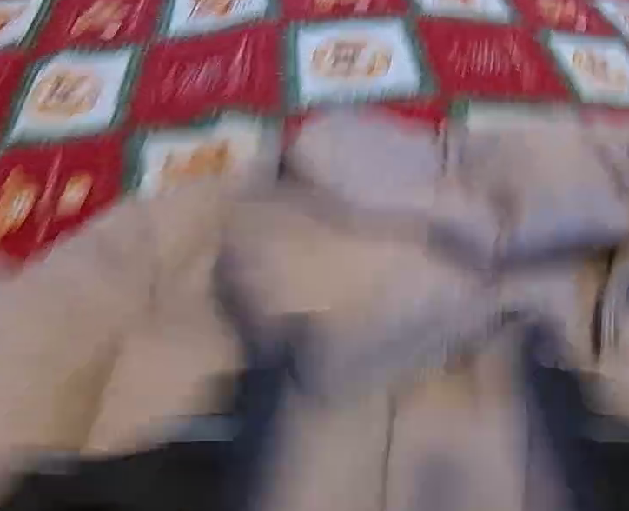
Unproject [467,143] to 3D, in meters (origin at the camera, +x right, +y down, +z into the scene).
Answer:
(0.071, -0.052, 0.238)

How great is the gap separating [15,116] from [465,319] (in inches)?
11.43

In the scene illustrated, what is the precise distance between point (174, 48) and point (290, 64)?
8.6 centimetres

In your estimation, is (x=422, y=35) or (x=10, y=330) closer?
(x=10, y=330)

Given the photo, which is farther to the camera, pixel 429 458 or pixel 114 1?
pixel 114 1

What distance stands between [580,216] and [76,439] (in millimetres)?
218

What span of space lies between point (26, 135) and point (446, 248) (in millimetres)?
254

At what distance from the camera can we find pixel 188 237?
0.218 m

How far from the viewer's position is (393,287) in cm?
18.1

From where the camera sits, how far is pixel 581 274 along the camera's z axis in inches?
8.64

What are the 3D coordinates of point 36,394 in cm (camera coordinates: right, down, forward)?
(-8.8, 4.5, 14.8)

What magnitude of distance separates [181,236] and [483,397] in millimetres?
133

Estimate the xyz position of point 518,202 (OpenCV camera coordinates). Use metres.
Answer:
(0.088, -0.022, 0.219)

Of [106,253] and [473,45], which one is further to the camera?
[473,45]

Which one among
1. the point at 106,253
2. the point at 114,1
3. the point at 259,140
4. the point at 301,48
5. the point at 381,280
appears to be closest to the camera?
the point at 381,280

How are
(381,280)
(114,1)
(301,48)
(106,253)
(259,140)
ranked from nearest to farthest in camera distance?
(381,280)
(106,253)
(259,140)
(301,48)
(114,1)

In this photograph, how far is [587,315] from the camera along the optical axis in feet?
0.685

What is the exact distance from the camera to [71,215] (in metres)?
0.261

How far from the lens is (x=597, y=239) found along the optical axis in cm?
22.1

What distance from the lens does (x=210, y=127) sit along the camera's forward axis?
29.5 cm

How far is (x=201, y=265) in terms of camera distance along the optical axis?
0.680 ft

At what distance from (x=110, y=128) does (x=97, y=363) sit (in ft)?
0.578

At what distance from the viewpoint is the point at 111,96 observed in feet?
1.021
